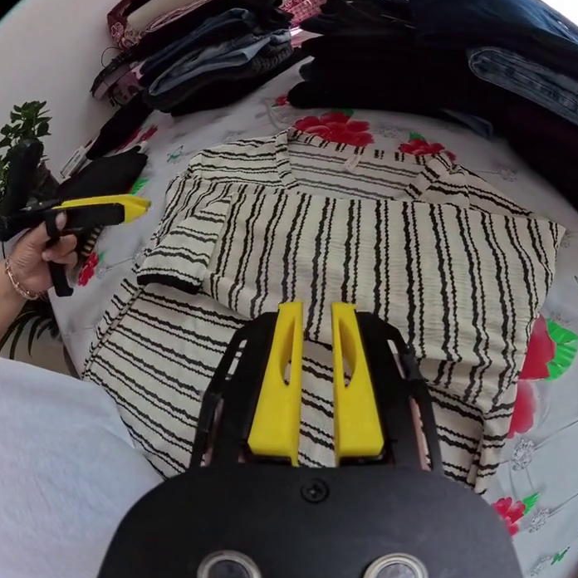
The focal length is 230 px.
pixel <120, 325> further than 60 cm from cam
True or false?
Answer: false
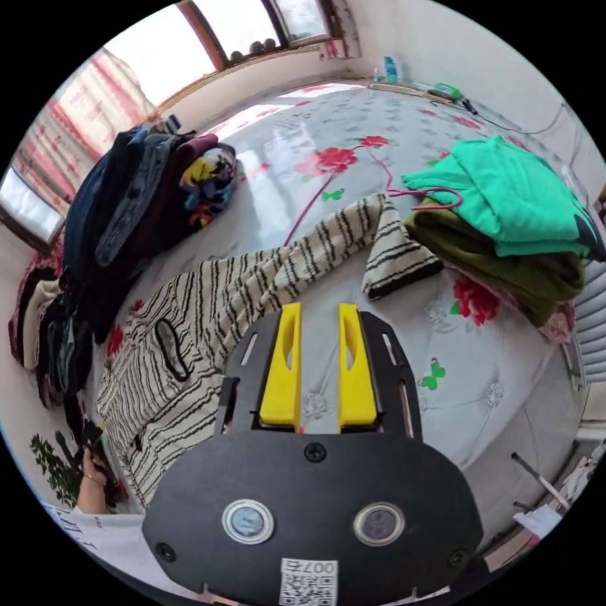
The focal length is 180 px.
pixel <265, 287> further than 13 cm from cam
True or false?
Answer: true
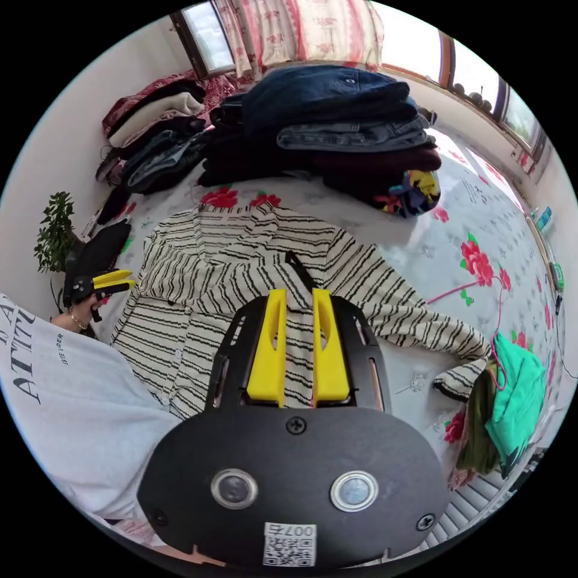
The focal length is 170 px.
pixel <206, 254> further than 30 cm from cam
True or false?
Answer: true
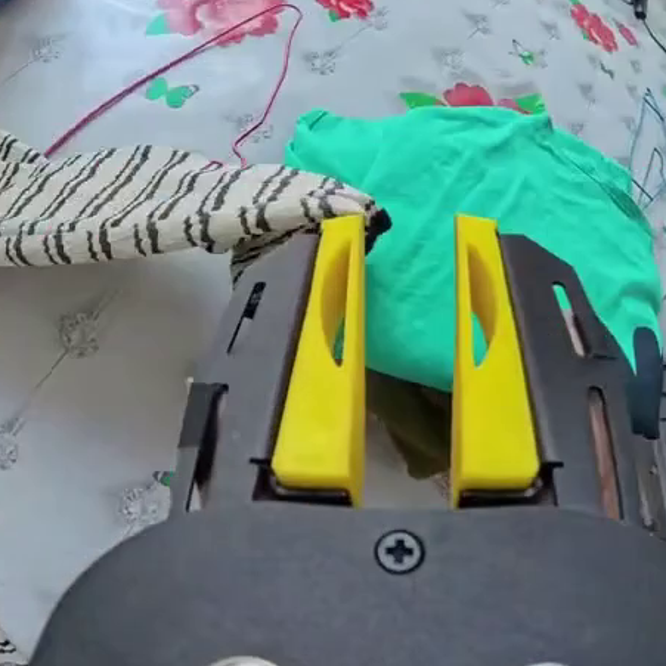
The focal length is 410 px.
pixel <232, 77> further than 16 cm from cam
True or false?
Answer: true
